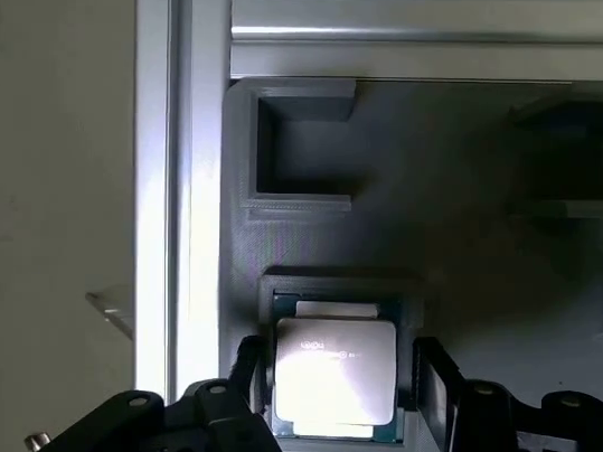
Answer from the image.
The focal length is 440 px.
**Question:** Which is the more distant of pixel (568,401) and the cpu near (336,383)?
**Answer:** the cpu near (336,383)

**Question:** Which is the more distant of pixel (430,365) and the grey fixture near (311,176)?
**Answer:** the grey fixture near (311,176)

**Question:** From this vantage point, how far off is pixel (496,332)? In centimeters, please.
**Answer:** ~16.2 cm

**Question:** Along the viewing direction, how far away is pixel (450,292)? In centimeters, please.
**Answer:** ~16.2 cm

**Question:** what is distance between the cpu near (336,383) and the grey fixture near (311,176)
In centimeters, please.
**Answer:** ~7.4 cm

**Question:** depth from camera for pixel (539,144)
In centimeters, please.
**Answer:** ~15.8 cm

